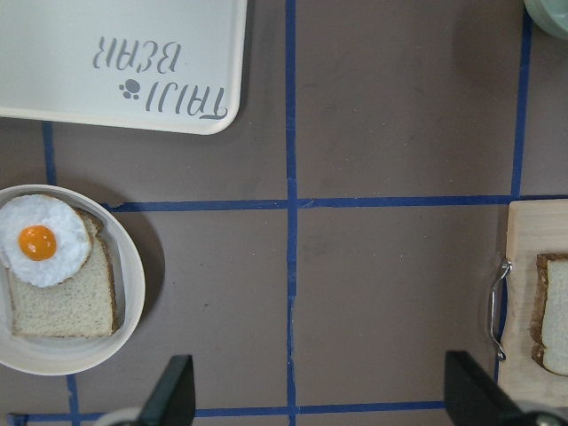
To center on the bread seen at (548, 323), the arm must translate right.
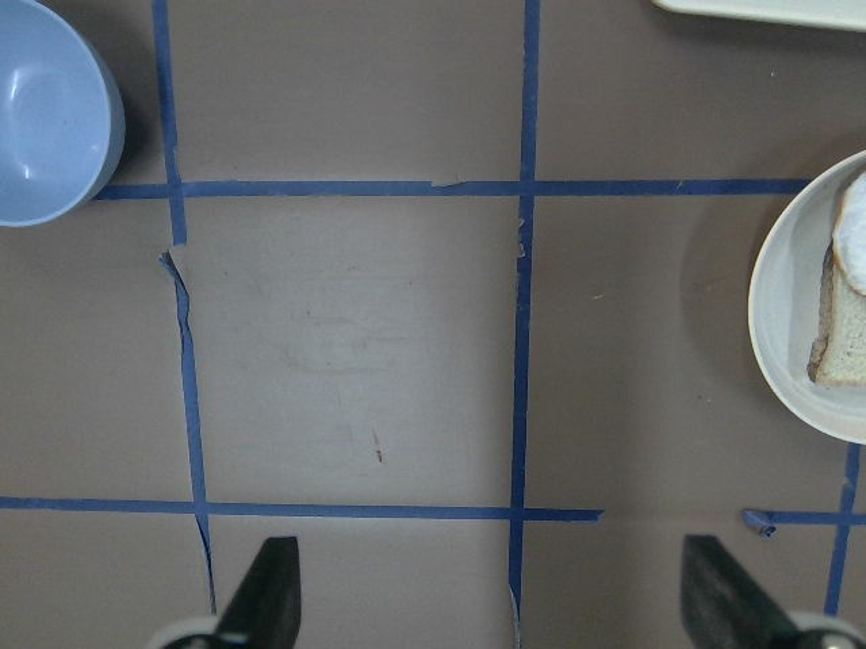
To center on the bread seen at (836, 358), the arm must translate right.
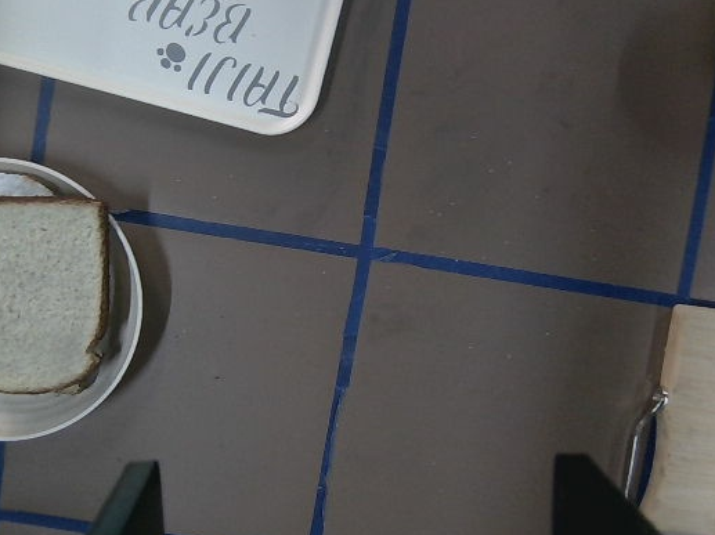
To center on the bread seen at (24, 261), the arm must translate left.
